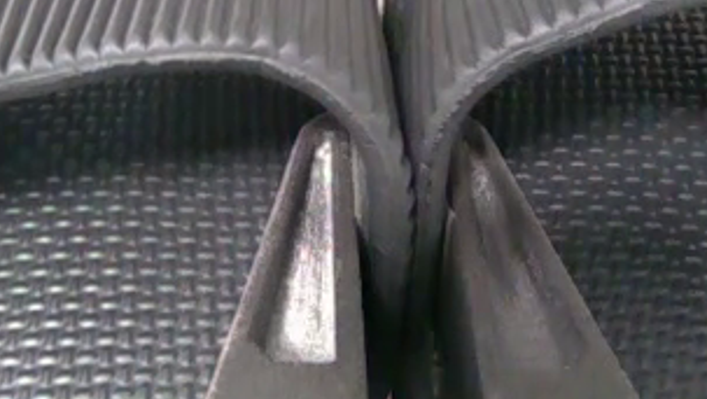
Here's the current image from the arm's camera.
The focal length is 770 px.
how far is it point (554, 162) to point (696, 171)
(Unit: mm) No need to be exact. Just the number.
30
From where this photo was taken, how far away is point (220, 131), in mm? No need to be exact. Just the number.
145
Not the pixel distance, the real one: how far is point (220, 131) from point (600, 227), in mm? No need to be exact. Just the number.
73
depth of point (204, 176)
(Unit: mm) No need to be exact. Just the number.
147
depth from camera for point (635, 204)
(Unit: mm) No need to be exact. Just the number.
147
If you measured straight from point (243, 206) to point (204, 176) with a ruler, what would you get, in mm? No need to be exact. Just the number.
12
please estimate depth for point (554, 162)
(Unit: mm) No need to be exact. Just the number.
149
